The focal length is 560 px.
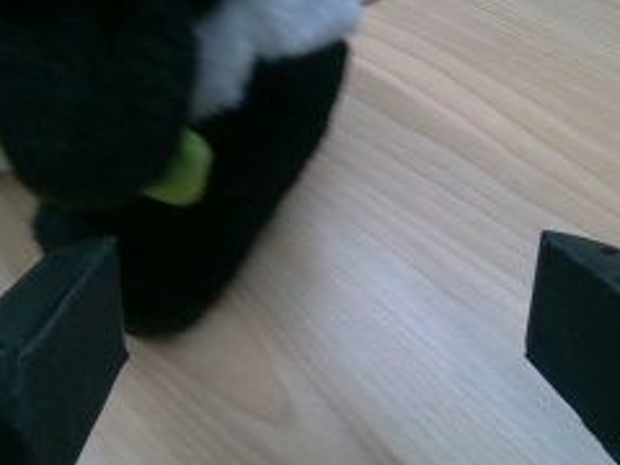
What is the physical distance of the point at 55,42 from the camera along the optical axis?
3.09 inches

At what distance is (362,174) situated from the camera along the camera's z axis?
18.1cm

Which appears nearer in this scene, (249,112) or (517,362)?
(249,112)

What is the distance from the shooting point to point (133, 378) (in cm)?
13.9

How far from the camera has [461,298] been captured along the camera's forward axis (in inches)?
6.24

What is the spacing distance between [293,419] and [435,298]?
0.170 feet

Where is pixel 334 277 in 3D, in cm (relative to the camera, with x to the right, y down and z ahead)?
(0.7, 1.3, 15.9)

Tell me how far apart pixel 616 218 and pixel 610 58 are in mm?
79

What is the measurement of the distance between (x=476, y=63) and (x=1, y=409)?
201 millimetres

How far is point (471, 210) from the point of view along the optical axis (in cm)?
17.5

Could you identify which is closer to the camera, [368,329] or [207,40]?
[207,40]

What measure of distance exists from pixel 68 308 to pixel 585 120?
18.9cm

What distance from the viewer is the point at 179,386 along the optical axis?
13.9 cm

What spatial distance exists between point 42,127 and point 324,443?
0.095 meters

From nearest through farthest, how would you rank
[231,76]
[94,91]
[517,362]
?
1. [94,91]
2. [231,76]
3. [517,362]

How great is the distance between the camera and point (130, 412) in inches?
5.30

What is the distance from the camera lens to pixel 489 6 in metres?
0.236

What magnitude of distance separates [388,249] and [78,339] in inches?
4.22

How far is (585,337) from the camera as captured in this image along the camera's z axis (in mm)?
83

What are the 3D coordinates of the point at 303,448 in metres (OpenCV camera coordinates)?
(-0.002, 0.051, 0.133)

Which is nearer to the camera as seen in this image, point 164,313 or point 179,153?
point 179,153

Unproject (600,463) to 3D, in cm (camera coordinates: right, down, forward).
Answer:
(6.8, 5.5, 13.7)

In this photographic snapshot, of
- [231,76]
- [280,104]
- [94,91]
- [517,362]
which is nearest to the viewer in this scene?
[94,91]
